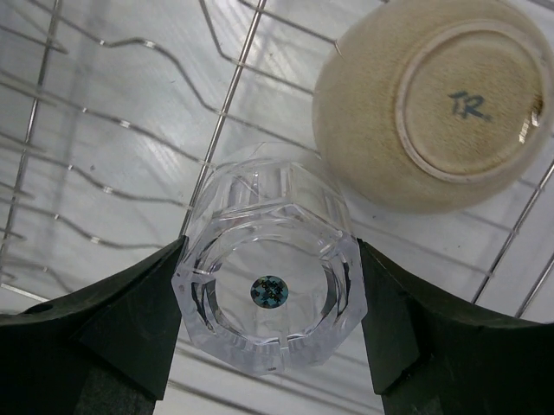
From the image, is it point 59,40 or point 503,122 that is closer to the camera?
point 503,122

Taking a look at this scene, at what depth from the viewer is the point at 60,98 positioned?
224mm

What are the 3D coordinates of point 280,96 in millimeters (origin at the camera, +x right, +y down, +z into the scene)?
(-2, -70, 218)

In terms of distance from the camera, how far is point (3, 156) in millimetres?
235

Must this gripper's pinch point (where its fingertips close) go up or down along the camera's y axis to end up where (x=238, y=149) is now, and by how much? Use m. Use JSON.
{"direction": "up", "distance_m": 0.056}

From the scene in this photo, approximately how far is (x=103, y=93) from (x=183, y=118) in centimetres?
5.5

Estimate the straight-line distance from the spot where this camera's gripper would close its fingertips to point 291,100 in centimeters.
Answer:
11.0

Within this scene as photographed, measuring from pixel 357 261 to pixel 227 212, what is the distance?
49 mm

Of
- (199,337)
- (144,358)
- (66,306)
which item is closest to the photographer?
(66,306)

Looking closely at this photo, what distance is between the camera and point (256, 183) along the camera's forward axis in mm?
142

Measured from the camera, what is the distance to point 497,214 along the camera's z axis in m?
0.229

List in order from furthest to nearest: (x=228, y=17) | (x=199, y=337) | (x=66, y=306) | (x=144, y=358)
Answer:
(x=228, y=17), (x=199, y=337), (x=144, y=358), (x=66, y=306)

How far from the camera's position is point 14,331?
5.2cm

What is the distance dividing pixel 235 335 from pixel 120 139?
16.7cm

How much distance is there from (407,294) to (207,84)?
0.184 metres

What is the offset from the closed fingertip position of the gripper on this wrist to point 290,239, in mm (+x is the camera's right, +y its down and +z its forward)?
(8, -7, -33)

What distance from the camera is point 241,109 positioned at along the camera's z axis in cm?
22.1

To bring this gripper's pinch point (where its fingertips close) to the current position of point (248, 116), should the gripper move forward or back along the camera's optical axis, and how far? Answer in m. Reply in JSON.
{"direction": "forward", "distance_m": 0.072}

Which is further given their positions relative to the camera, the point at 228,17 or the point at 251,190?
the point at 228,17

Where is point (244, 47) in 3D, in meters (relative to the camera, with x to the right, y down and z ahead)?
(-0.025, -0.099, 0.212)

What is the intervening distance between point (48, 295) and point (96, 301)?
0.230m

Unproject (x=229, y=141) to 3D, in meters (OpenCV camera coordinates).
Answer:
(-0.036, -0.043, 0.226)

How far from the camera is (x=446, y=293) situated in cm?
8.6

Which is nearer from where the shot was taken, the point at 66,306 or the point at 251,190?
the point at 66,306

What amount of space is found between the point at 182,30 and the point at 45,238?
0.583 feet

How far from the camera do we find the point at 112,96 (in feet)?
0.729

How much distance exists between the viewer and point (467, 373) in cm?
5.8
